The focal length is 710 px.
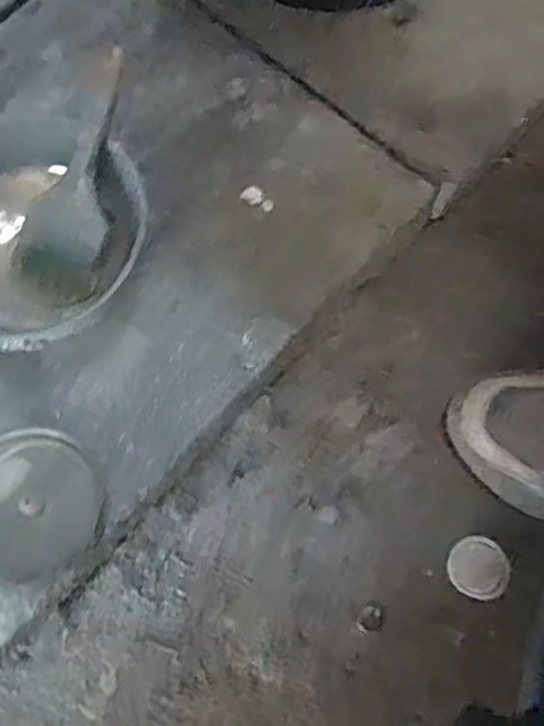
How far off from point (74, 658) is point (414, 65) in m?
0.557

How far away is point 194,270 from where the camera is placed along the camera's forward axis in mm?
553

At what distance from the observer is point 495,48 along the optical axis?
0.647m

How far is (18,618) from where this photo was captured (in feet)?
1.557

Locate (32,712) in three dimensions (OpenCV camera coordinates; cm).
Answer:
(-18.1, 26.0, 51.9)

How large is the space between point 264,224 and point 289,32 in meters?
0.181

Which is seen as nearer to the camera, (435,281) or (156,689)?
(156,689)

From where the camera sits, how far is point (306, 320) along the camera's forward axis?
1.812ft

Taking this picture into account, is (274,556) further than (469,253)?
No

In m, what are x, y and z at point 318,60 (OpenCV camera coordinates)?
(0.036, -0.258, 0.609)

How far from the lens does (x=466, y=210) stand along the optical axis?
63.5 centimetres

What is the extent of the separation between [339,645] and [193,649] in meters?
0.110

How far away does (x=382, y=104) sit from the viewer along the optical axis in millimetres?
611

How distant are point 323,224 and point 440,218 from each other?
0.392ft

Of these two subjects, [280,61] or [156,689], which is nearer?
[156,689]

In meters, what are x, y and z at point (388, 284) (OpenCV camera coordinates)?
(0.093, -0.066, 0.617)

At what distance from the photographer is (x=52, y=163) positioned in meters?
0.513

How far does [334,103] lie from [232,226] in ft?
0.467

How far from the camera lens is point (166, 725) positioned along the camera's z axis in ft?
1.750

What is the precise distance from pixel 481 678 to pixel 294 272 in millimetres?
324

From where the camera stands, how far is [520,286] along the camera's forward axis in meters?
0.639
